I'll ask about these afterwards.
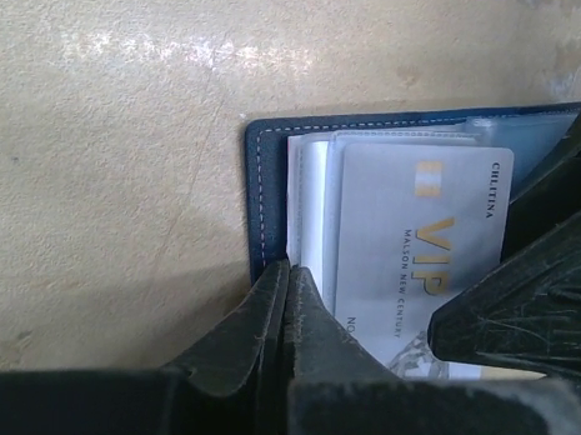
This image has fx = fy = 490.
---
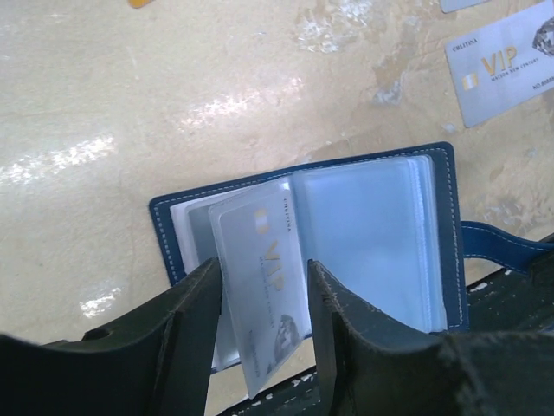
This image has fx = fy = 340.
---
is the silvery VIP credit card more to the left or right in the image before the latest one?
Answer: Right
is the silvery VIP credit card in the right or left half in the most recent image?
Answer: Right
